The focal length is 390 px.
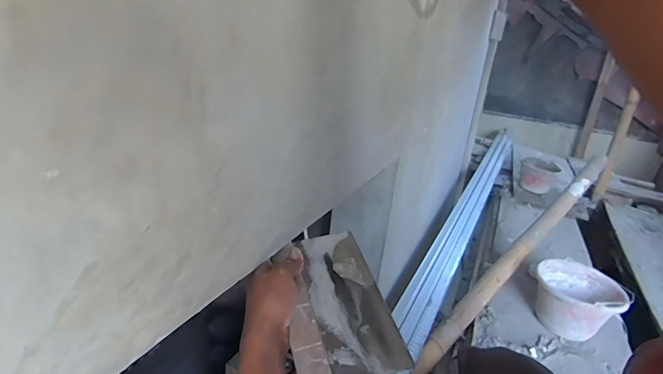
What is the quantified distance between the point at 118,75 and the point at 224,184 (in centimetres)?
13.7

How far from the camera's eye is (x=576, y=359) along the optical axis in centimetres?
108.6

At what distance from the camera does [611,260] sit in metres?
2.253

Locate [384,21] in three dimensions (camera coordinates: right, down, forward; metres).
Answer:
(0.085, -0.266, 0.625)

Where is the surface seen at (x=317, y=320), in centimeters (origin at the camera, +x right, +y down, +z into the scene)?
(-1.5, 14.5, 42.4)

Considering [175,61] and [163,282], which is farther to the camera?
[163,282]

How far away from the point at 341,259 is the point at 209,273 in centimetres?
16.4

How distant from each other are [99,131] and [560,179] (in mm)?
2820

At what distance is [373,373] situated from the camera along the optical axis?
384mm

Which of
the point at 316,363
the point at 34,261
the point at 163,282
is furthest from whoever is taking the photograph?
the point at 316,363

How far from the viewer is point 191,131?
301mm

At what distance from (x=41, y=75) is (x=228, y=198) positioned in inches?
7.16

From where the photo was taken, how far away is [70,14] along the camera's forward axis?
8.04 inches

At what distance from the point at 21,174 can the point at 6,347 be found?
9.8 centimetres

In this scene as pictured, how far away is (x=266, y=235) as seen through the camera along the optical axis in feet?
1.480

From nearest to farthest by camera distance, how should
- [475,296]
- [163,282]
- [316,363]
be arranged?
[163,282], [316,363], [475,296]

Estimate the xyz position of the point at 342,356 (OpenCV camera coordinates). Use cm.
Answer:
(1.1, 17.2, 39.6)

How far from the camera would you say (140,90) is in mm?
251

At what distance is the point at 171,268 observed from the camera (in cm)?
32.2

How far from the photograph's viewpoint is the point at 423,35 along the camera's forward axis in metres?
0.872

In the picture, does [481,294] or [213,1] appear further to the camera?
[481,294]

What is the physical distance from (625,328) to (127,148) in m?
1.510

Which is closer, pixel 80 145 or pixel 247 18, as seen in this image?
pixel 80 145
